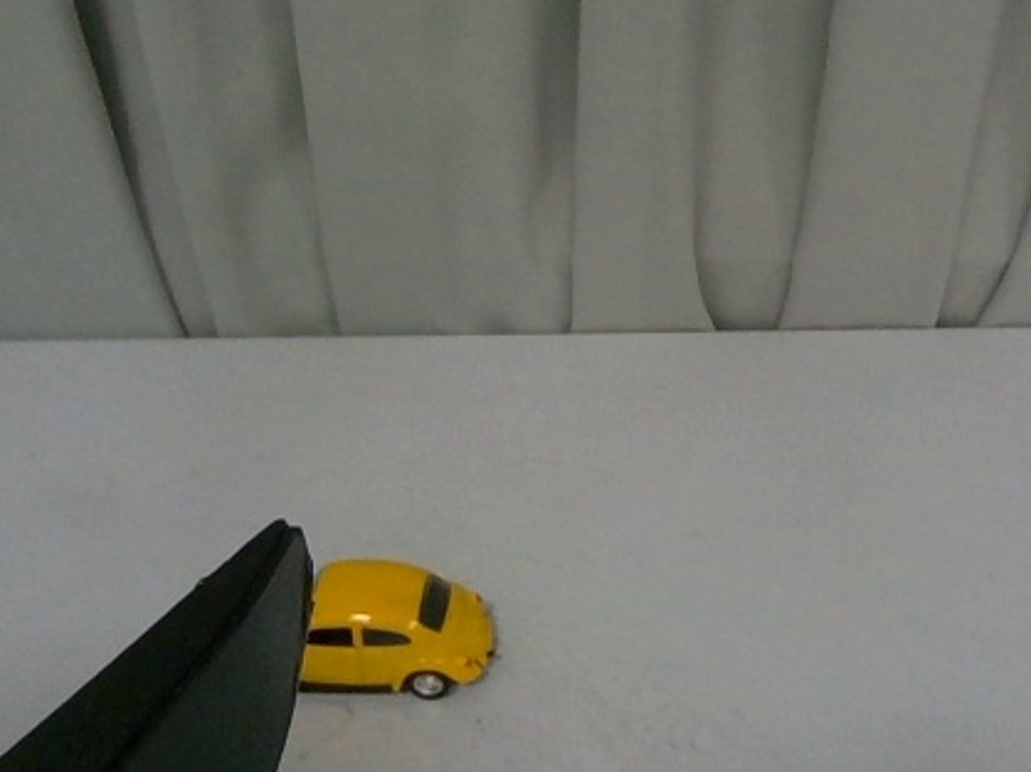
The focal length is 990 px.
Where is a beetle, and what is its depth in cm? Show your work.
Position in the image: (393, 622)
Opposite edges: (394, 691), (405, 564)
Span in pixels = sqrt((405 - 394)^2 + (691 - 564)^2) = 127 px
Physical span ≈ 4.9 cm
Depth = focal length * physical span / span in pixels = 990 * 4.9 / 127 = 38.2 cm
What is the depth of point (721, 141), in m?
0.528
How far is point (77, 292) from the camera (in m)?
0.588
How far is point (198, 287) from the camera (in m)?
0.591
